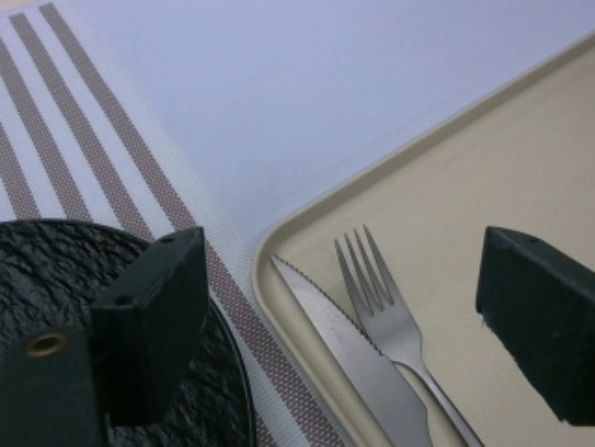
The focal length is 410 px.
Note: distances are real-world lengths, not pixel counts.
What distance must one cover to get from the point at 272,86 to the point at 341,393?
20.3cm

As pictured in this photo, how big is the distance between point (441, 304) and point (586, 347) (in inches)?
5.27

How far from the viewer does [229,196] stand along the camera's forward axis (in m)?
0.232

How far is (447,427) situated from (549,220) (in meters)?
0.129

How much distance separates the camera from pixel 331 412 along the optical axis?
169 millimetres

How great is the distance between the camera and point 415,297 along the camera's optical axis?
19.8 centimetres

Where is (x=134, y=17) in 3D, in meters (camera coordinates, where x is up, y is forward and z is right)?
(0.164, 0.324, -0.129)

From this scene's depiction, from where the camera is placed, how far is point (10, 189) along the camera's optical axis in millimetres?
234

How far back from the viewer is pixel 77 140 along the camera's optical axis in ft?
0.837

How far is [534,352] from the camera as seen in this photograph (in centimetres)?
7.8

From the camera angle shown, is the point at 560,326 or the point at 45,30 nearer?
the point at 560,326

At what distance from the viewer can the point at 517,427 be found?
0.168 metres

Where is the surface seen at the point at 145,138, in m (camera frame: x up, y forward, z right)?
(0.053, 0.256, -0.095)

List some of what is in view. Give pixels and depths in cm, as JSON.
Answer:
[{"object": "silver metal knife", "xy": [354, 356], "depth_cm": 18.2}]

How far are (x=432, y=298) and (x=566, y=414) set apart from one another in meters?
0.130

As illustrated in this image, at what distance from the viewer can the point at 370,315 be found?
19.3cm

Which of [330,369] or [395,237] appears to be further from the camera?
[395,237]

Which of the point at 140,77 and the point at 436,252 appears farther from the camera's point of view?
the point at 140,77
